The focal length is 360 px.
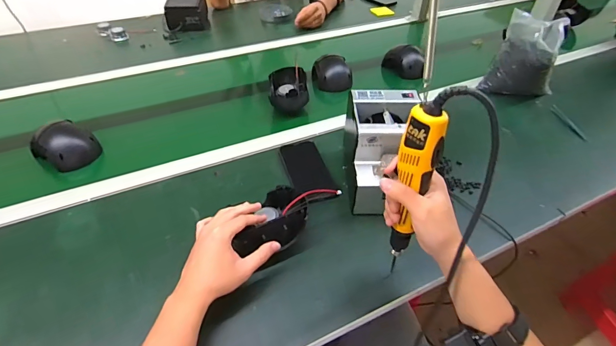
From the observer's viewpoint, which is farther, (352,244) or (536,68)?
(536,68)

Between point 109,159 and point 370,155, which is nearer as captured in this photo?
point 370,155

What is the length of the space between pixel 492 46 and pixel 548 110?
1.362 feet

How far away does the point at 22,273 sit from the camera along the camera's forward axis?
1.786 ft

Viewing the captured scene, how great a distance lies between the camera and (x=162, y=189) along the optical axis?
2.205 ft

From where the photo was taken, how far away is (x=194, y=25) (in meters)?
1.194

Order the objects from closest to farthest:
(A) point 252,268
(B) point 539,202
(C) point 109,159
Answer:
(A) point 252,268, (B) point 539,202, (C) point 109,159

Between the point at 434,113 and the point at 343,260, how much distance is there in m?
0.294

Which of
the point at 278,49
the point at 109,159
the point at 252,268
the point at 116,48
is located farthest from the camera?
the point at 278,49

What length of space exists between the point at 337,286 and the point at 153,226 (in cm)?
32.6

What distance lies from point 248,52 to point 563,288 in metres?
1.397

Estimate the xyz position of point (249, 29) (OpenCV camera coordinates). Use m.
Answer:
(-0.209, -0.510, 1.295)

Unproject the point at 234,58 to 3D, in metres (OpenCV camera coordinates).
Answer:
(-0.236, -0.372, 1.178)

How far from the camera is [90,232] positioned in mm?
604

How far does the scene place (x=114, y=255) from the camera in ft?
1.893

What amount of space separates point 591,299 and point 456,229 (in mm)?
1146

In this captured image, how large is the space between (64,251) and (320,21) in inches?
40.18

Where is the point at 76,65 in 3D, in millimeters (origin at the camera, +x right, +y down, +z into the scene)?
(-666, -308, 1052)

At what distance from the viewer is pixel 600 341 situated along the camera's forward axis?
48.73 inches

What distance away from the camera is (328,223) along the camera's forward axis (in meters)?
0.624

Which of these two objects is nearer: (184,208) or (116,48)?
(184,208)

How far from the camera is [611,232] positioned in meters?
1.558

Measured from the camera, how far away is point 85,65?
1.038 metres
